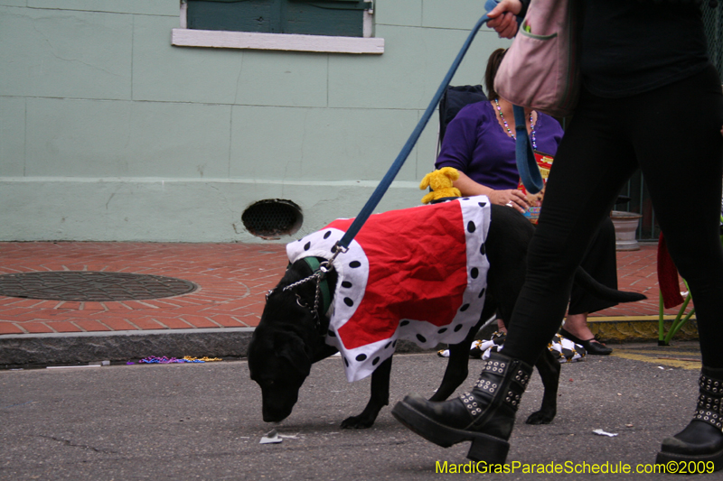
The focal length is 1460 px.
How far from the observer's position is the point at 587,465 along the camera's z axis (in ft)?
16.1

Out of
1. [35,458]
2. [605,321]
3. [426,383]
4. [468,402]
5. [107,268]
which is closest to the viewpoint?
[468,402]

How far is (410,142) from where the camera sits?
17.1ft

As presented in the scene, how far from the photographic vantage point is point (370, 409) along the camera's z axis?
19.8 ft

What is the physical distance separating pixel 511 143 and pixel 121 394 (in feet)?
8.92

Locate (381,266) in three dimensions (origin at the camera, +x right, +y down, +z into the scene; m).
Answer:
(0.08, 0.10, 5.73)

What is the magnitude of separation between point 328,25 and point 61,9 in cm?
307

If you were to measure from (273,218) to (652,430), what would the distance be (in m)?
11.6

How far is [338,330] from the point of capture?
5.64 m

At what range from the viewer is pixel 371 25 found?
16937 millimetres

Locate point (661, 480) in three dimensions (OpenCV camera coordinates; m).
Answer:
(0.93, 0.75, 4.54)

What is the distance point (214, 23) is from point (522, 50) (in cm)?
1200

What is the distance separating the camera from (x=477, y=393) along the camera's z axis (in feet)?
14.6

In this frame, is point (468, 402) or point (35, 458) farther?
point (35, 458)

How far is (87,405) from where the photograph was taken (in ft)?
22.2

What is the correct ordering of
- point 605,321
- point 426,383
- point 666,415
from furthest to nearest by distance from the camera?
point 605,321 → point 426,383 → point 666,415

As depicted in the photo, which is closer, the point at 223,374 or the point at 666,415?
the point at 666,415

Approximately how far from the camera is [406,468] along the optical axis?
16.1ft

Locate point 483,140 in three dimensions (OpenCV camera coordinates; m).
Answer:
(0.70, -0.58, 8.45)

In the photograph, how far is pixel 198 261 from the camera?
13.9 metres

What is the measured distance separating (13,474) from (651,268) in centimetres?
1058

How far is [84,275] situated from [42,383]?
4.40m

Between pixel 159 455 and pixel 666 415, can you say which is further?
pixel 666 415
